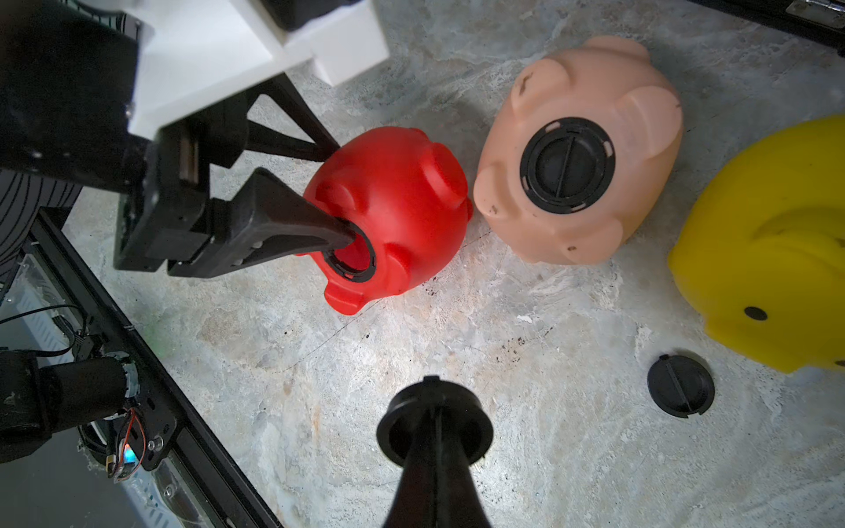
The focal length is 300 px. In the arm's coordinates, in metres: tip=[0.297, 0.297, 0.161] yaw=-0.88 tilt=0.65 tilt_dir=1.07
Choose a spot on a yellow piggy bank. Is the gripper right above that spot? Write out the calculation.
Yellow piggy bank: pixel (758, 254)
Going straight down, the gripper lands at: (482, 353)
Gap right in the picture ≈ 0.129 m
Gap up in the picture ≈ 0.059 m
Picture right, in the arm's axes = (cos(yaw), sin(yaw)) = (cos(-0.88), sin(-0.88)) = (0.637, -0.771)
Picture up, in the arm's axes = (-sin(yaw), cos(yaw)) = (0.771, 0.637)
Move = gap right × picture right + gap up × picture up = 0.129 × (0.637, -0.771) + 0.059 × (0.771, 0.637) = (0.128, -0.062) m
Target = tip + move = (0.297, 0.297) + (0.128, -0.062) = (0.425, 0.235) m
Distance to move = √(0.128² + (-0.062)²) = 0.142 m
Lined up (within 0.02 m)? 0.142 ≥ 0.02, so no
